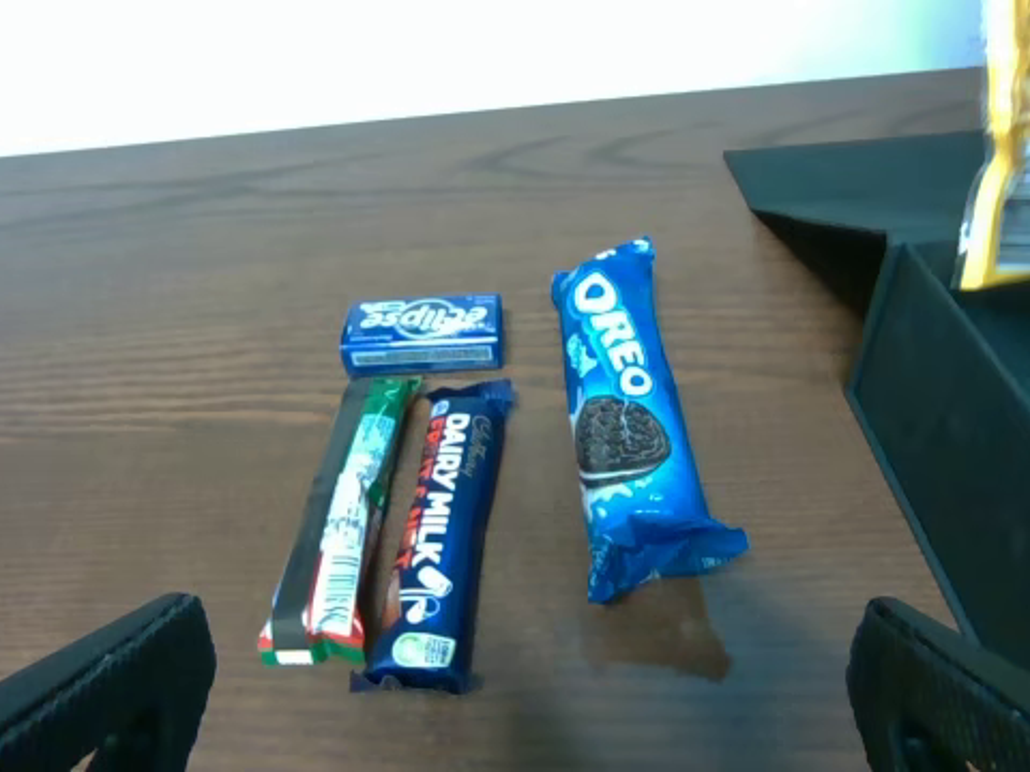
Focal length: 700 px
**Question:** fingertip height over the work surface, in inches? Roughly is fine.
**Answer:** 6 in.

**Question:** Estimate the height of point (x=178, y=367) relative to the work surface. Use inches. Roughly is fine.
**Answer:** 0 in.

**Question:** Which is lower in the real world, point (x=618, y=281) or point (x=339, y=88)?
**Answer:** Point (x=339, y=88).

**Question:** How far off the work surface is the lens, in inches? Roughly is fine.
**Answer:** 9 in.

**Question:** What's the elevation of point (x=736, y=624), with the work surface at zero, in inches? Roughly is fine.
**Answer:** 0 in.

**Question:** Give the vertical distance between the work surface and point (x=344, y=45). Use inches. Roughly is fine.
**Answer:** 2 in.

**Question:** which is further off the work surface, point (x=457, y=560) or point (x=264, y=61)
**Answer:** Point (x=264, y=61).

